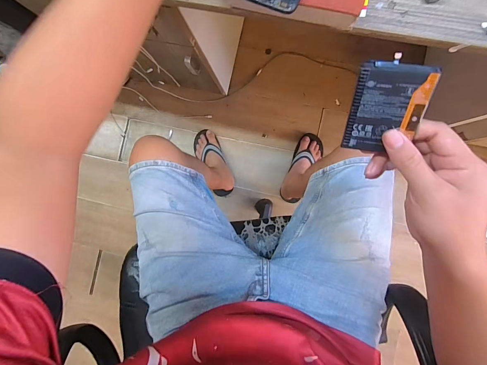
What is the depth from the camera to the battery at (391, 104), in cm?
25.5
